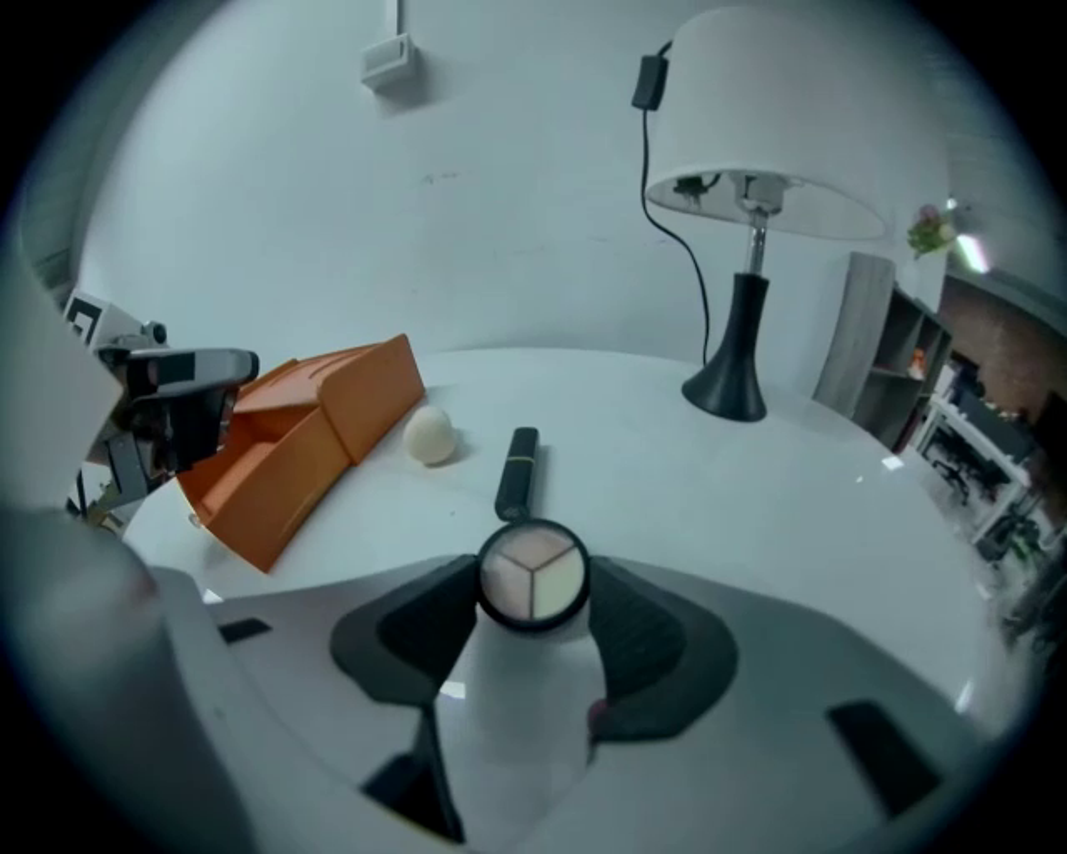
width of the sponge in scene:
43 millimeters
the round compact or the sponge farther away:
the sponge
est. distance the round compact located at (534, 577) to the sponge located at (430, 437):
132 millimeters
